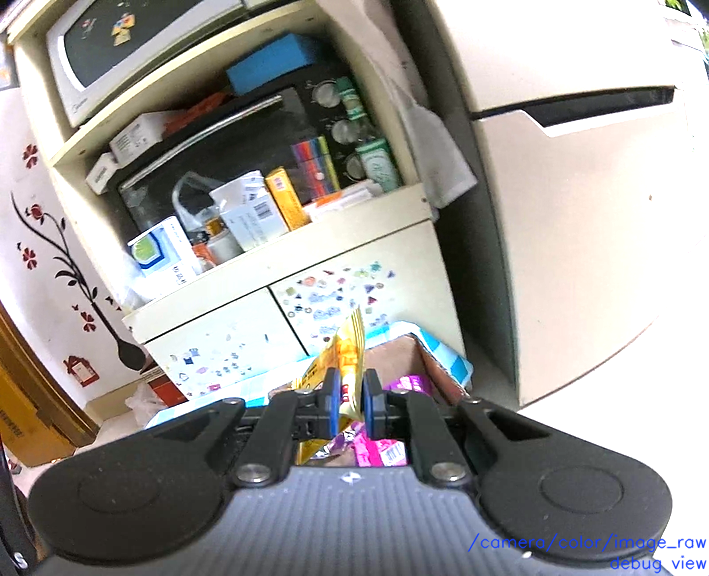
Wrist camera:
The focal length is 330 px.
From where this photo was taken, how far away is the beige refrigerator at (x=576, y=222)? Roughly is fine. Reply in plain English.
The beige refrigerator at (x=576, y=222) appears at a camera distance of 393mm.
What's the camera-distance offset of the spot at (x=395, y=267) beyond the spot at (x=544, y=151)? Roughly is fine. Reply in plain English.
Seen from the camera, the spot at (x=395, y=267) lies further off than the spot at (x=544, y=151) by about 163mm.
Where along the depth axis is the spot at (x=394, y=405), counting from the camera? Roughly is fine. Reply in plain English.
The spot at (x=394, y=405) has a depth from the camera of 98mm.
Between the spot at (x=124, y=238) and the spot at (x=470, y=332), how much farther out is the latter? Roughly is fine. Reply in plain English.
Subtracting the depth of the spot at (x=124, y=238) from that of the spot at (x=470, y=332) gives 255mm.
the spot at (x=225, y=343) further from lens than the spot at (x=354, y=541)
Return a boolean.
True
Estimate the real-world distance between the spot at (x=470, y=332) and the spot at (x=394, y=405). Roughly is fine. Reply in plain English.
The spot at (x=394, y=405) lies at a distance from the spot at (x=470, y=332) of about 735mm.
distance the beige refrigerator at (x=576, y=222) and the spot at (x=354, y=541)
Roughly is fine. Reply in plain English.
The straight-line distance between the beige refrigerator at (x=576, y=222) and the spot at (x=354, y=541) is 505mm.
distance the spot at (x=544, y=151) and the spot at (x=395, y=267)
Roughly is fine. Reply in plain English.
The distance of the spot at (x=544, y=151) from the spot at (x=395, y=267) is about 280mm.
